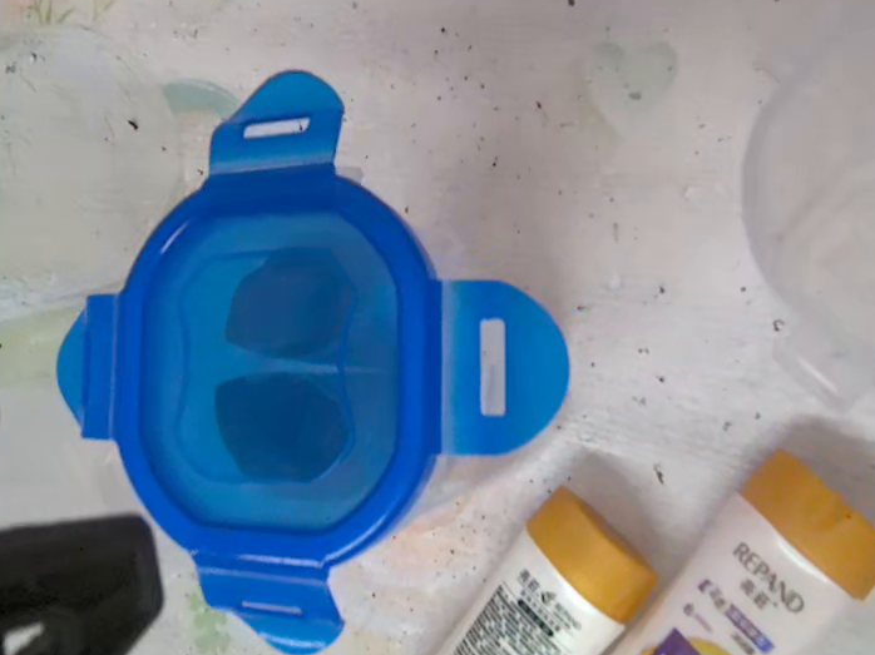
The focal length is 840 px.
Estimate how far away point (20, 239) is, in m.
0.425
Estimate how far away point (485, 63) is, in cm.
33.5
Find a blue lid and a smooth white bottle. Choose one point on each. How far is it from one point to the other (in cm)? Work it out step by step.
Blue lid: pixel (281, 373), depth ≈ 19.5 cm
Smooth white bottle: pixel (565, 593), depth ≈ 27.9 cm
Offset in the image plane ≈ 11.4 cm
Depth offset = 27.9 − 19.5 = 8.4 cm
Total distance = √(offset in the image plane² + depth offset²) = √(11.4² + 8.4²) = 14.2 cm
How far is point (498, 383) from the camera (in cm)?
17.6
